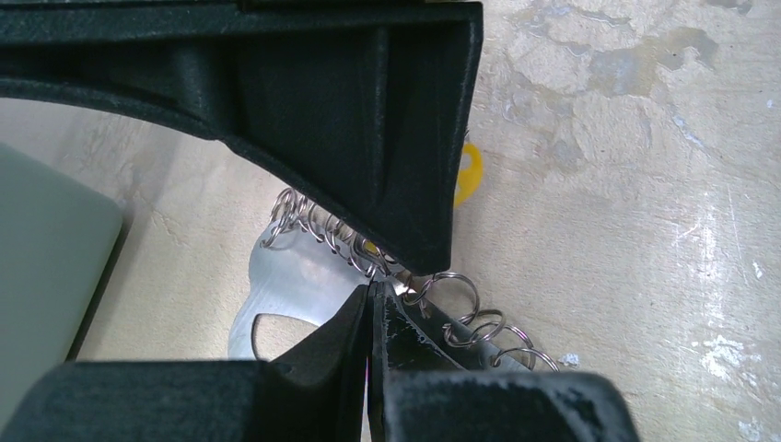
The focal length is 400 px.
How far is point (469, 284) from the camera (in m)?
0.16
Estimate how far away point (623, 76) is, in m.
0.17
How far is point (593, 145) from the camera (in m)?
0.16
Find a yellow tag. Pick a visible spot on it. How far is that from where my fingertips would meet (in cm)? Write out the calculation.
Where the fingertips would meet: at (375, 289), depth ≈ 14.8 cm
Yellow tag: at (470, 175), depth ≈ 17.1 cm
Ahead = object depth - fingertip depth = 17.1 - 14.8 = 2.3 cm
Right of the fingertips ≈ 4.0 cm
Down from the fingertips ≈ -4.5 cm
Total distance = √(ahead² + right² + down²) = √(2.3² + 4.0² + (-4.5)²) = 6.4 cm
